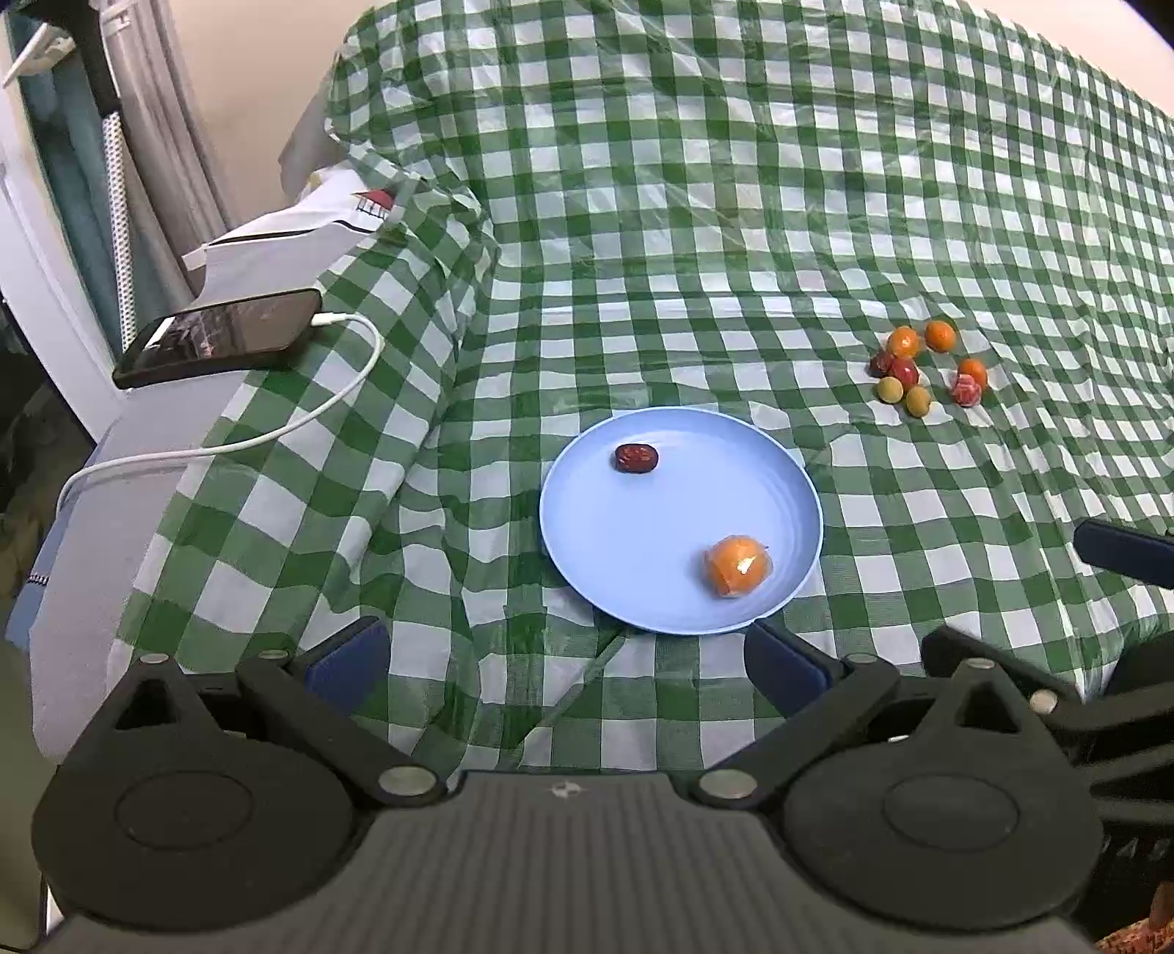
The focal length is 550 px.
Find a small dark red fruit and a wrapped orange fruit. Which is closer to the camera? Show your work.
Small dark red fruit: pixel (635, 457), depth ~ 40.6 cm
Wrapped orange fruit: pixel (738, 567), depth ~ 32.2 cm
Depths: 32.2 < 40.6
Closer to the camera: wrapped orange fruit
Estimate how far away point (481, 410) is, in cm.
47.0
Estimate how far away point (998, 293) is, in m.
0.518
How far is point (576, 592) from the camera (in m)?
0.329
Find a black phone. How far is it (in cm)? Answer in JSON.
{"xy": [221, 346], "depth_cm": 29.2}
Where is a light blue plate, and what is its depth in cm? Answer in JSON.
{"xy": [632, 536], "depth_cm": 37.5}
